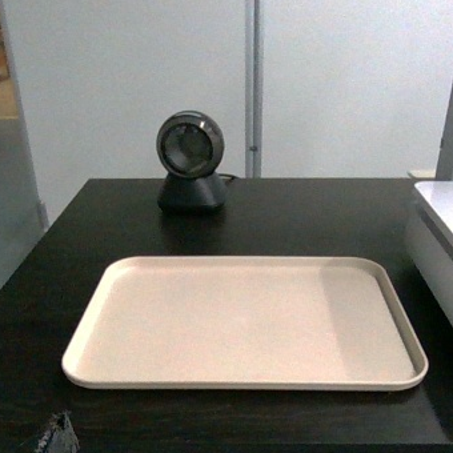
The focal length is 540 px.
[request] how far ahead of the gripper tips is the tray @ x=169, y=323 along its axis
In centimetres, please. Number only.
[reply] 35.9
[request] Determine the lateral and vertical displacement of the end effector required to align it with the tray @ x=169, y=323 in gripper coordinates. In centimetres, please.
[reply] left by 7.5, down by 21.1
